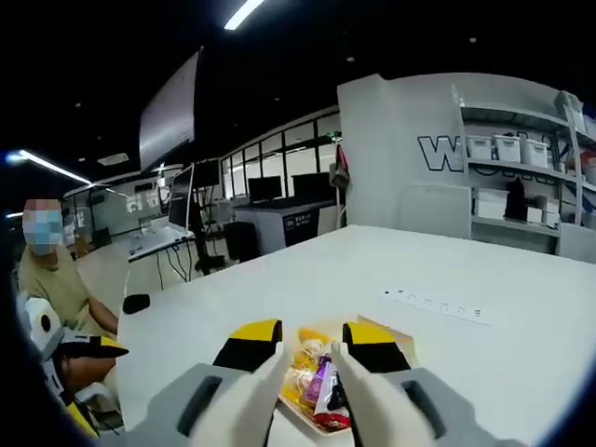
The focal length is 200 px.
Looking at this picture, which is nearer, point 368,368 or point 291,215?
point 368,368

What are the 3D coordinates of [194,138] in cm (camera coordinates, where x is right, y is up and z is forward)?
(-33.0, 27.4, 44.2)

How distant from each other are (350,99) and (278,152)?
7.892ft

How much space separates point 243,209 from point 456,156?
293.0cm

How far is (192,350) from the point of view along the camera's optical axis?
0.265 meters

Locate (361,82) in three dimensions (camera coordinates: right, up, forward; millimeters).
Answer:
(741, 2154, 2105)

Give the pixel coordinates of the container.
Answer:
[396, 333]

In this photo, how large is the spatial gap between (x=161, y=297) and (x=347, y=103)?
2988 mm

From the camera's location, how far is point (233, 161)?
5.401 m

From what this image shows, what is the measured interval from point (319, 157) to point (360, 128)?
1417 mm

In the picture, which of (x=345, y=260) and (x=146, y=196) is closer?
(x=345, y=260)

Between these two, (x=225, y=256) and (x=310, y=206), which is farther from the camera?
(x=225, y=256)

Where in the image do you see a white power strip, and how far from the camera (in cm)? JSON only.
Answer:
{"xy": [436, 305], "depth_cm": 34.6}

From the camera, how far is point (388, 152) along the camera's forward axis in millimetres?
2236

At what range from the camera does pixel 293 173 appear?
4185 millimetres

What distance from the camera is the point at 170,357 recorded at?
236 mm

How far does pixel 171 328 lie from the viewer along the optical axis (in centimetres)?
31.5

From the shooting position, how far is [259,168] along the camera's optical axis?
4.827m

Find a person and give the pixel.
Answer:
(56, 279)

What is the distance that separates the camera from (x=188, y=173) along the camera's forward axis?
0.602 m
